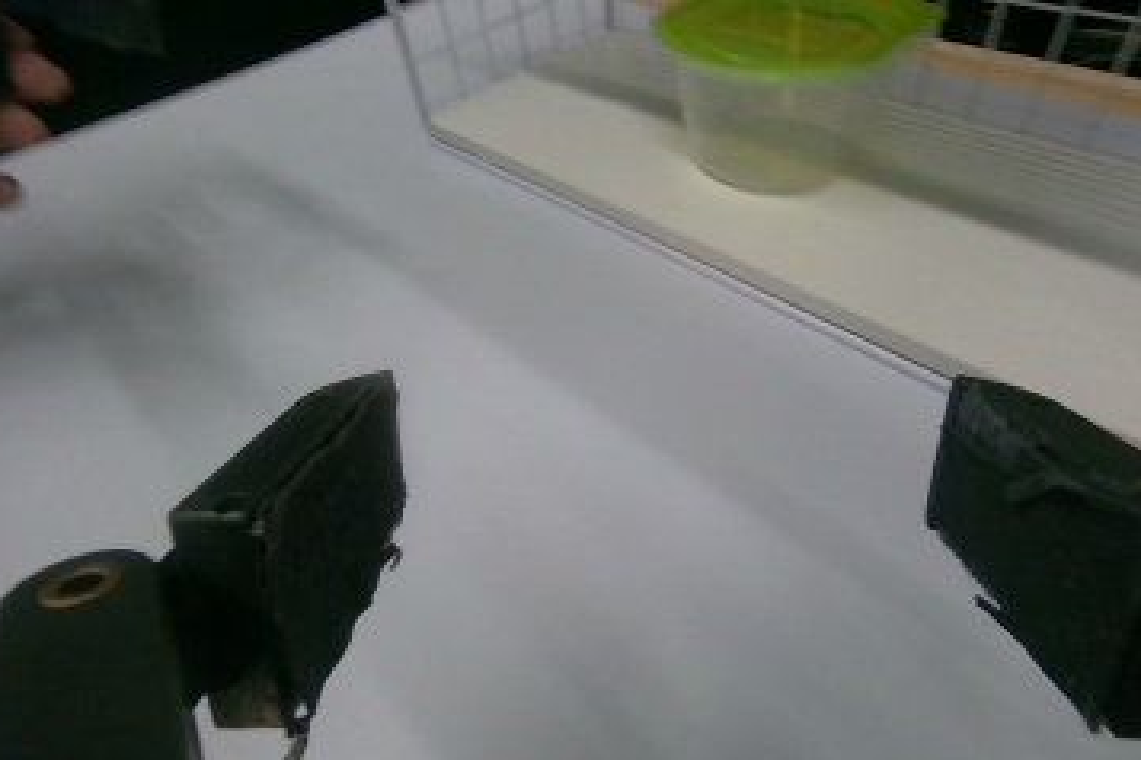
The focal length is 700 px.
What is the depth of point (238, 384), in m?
0.27
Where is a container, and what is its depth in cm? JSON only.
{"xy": [784, 59], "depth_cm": 25.6}
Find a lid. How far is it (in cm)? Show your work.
Pixel: (749, 36)
Opposite edges: (659, 36), (912, 36)
Size in the image = 912 - 659 = 253 px
Real size: about 9.6 cm
Distance = focal length * real size / size in the image = 700 * 9.6 / 253 = 26.6 cm
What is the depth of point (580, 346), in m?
0.27
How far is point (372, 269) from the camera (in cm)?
32.0
